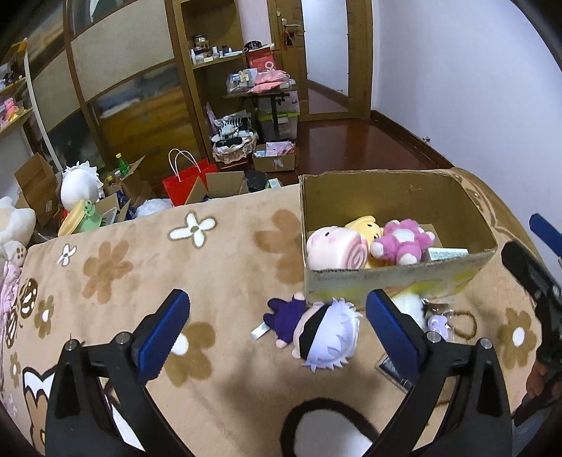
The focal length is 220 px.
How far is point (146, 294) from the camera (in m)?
0.294
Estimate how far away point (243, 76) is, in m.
0.977
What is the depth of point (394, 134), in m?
1.622
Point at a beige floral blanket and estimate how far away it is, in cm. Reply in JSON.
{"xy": [225, 389], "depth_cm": 19.8}
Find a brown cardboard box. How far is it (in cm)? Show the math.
Pixel: (225, 183)
Endpoints: (191, 190), (245, 179)
Size in pixels = sqrt((245 - 191)**2 + (190 - 179)**2) = 55 px
Physical size ~ 21.3 cm
Depth = focal length * physical size / size in pixels = 220 * 21.3 / 55 = 85.2 cm
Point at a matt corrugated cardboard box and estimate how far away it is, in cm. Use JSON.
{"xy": [336, 197], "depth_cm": 29.5}
